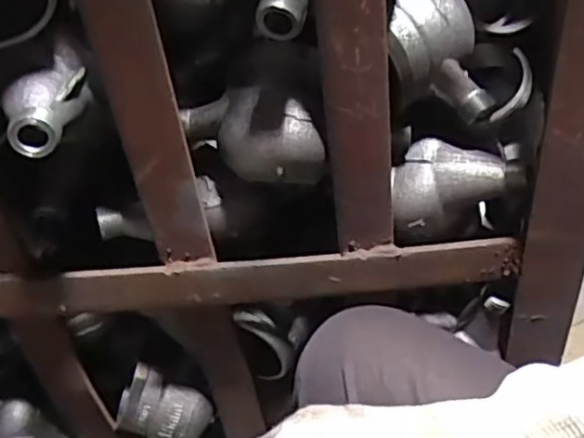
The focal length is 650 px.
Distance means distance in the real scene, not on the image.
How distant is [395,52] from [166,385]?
1.215ft

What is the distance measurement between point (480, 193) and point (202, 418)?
34.0 cm

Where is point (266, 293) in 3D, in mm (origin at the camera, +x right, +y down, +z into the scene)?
(-18, 56, 495)

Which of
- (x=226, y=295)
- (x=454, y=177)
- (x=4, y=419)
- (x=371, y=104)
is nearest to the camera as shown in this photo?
(x=371, y=104)

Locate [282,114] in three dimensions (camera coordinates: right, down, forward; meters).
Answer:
(-0.006, -0.064, 0.404)

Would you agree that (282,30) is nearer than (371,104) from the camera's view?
Yes

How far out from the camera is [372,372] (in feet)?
1.395

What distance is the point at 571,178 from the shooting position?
415mm

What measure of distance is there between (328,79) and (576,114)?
0.502 feet

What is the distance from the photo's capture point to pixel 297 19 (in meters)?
0.341

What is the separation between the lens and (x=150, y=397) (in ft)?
1.986

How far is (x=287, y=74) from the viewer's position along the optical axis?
0.410m

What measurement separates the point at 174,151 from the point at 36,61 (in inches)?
3.64

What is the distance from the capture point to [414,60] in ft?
1.360

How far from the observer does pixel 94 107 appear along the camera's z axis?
16.05 inches

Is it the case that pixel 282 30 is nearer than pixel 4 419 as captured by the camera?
Yes

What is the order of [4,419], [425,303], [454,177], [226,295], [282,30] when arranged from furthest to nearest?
1. [4,419]
2. [425,303]
3. [226,295]
4. [454,177]
5. [282,30]

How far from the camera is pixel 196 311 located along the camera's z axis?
1.708 feet

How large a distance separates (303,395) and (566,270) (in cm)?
21.7

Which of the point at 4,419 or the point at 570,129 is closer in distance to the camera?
the point at 570,129

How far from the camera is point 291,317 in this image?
0.567 m

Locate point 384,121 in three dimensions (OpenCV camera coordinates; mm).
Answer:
(58, -61, 401)

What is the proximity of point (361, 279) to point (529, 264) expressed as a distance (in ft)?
0.413
